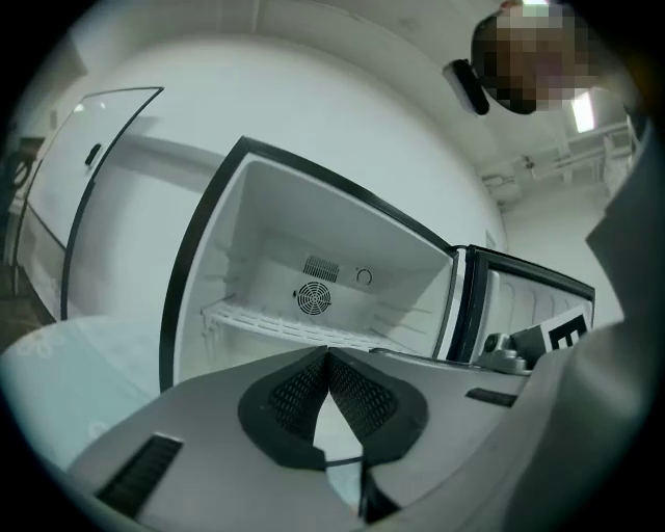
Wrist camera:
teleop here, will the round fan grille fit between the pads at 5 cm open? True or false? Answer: false
